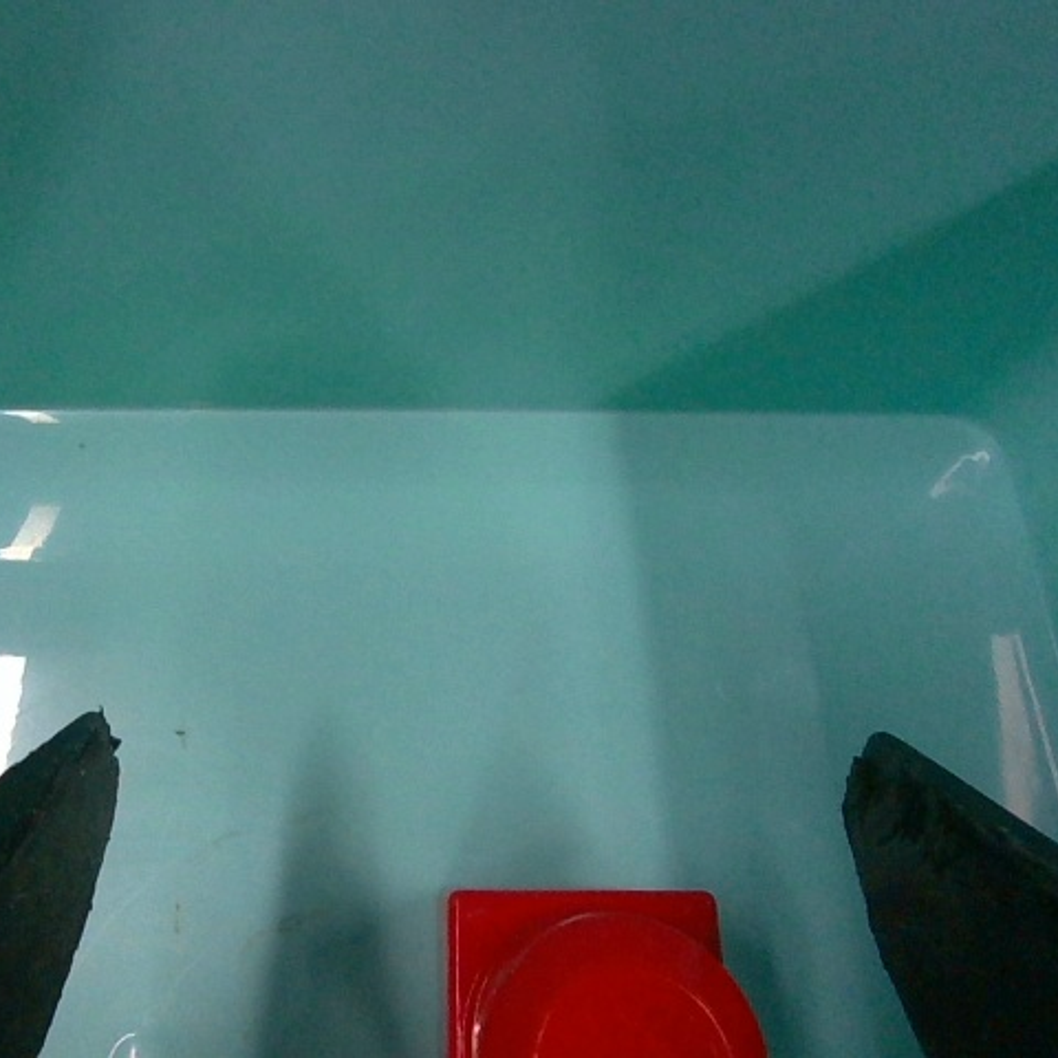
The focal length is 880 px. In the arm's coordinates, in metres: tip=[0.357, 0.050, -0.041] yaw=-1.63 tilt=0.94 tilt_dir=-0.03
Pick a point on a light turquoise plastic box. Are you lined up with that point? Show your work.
Light turquoise plastic box: at (347, 221)
Going straight down, the gripper lands at: (468, 798)
Offset right in the picture ~ -0.018 m
Offset up in the picture ~ 0.070 m
Picture right, in the arm's axes = (cos(yaw), sin(yaw)) = (cos(-1.63), sin(-1.63)) = (-0.059, -0.998)
Picture up, in the arm's axes = (-sin(yaw), cos(yaw)) = (0.998, -0.059)
Move = offset right * picture right + offset up * picture up = -0.018 * (-0.059, -0.998) + 0.070 * (0.998, -0.059) = (0.071, 0.014) m
Goal = tip + move = (0.357, 0.050) + (0.071, 0.014) = (0.428, 0.064) m
Distance to move = sqrt(0.071**2 + 0.014**2) = 0.072 m
Lined up (within 0.02 m)? 0.072 >= 0.02, so no
